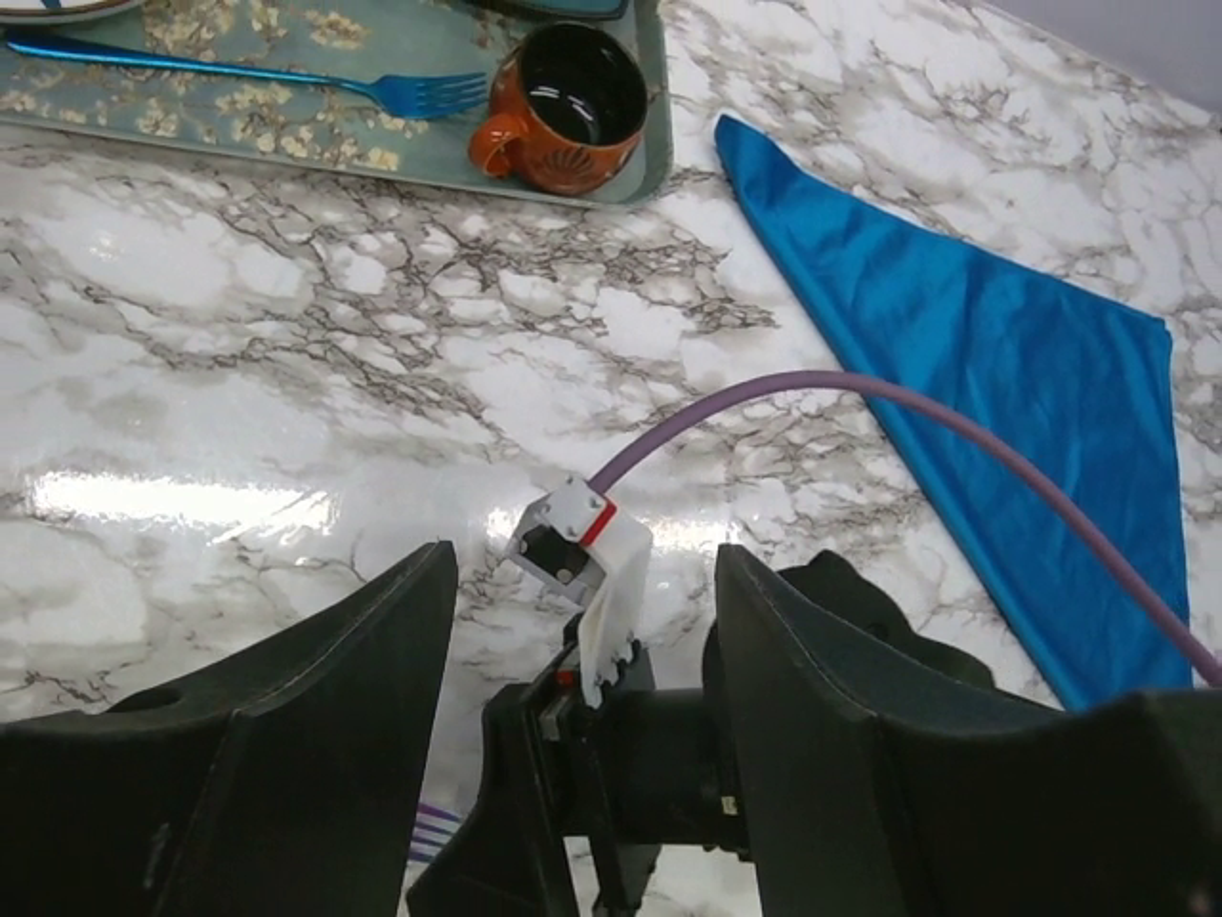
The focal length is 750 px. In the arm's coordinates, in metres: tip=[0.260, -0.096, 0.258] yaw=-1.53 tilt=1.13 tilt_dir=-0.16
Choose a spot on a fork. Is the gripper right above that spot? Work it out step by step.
Fork: pixel (405, 96)
Spot straight below the gripper: (405, 602)
Error right in the image ≈ -0.019 m
Error up in the image ≈ 0.267 m
Image right, in the arm's axes = (cos(yaw), sin(yaw)) = (cos(-1.53), sin(-1.53)) = (0.041, -0.999)
Image up, in the arm's axes = (-sin(yaw), cos(yaw)) = (0.999, 0.041)
Move = error right × image right + error up × image up = -0.019 × (0.041, -0.999) + 0.267 × (0.999, 0.041) = (0.266, 0.030) m
Goal = tip + move = (0.260, -0.096) + (0.266, 0.030) = (0.526, -0.066) m
Distance to move = √(0.266² + 0.030²) = 0.268 m
Lined up (within 0.02 m)? 0.268 ≥ 0.02, so no
